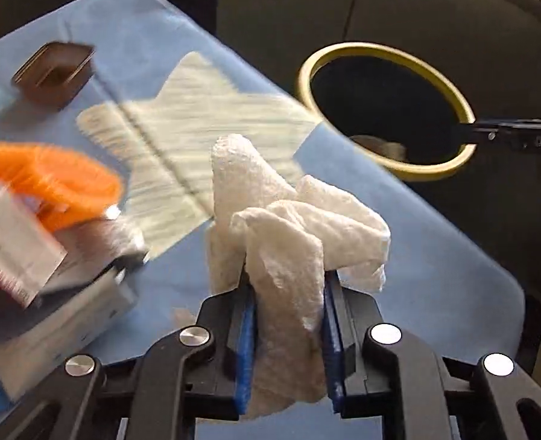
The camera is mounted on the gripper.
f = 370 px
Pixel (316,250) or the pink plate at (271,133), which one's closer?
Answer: I can't spot any pink plate.
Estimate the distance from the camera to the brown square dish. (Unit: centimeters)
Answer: 29.0cm
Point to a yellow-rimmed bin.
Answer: (382,110)
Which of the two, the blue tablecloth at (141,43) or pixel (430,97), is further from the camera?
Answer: pixel (430,97)
